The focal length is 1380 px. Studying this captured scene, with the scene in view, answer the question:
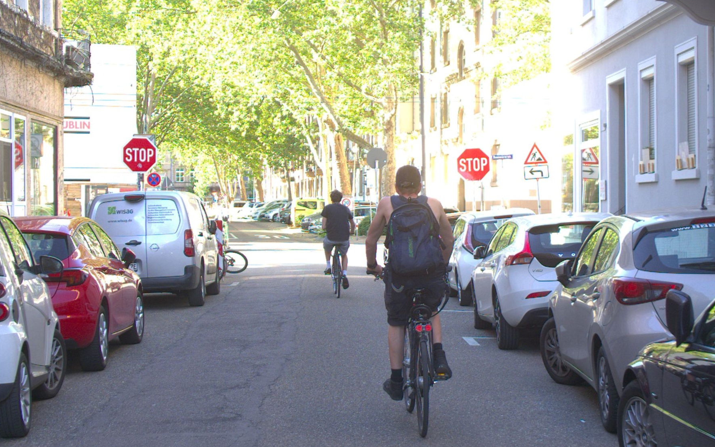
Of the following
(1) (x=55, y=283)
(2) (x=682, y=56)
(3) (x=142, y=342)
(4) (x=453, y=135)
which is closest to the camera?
(1) (x=55, y=283)

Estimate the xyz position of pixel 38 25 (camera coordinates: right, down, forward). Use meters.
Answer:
(-6.64, -4.10, 28.61)

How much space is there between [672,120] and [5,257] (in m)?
16.3

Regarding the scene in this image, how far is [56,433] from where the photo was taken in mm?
9180

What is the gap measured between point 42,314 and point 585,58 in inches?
943

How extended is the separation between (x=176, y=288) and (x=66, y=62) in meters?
9.37

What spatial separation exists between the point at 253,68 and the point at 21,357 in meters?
53.9

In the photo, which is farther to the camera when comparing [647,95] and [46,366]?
[647,95]

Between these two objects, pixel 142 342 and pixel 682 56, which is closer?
pixel 142 342

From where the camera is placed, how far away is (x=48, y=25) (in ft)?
96.7

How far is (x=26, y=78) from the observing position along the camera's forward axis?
2723cm

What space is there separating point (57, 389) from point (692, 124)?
13.8 meters

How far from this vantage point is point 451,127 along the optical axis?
2856 inches

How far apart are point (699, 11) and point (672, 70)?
386 cm

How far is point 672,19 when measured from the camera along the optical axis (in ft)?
75.5

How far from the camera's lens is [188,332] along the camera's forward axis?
16.6 meters

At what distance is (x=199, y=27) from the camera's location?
60.1 m

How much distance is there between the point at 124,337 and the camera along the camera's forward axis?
13.6 m

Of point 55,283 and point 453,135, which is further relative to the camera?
point 453,135

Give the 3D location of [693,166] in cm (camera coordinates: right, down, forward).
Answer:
(528, -89, 2175)

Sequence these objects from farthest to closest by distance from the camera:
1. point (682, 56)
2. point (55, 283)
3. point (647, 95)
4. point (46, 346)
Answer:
point (647, 95)
point (682, 56)
point (55, 283)
point (46, 346)

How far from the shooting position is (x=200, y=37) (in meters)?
62.7

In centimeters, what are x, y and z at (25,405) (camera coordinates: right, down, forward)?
(-213, 116, 884)
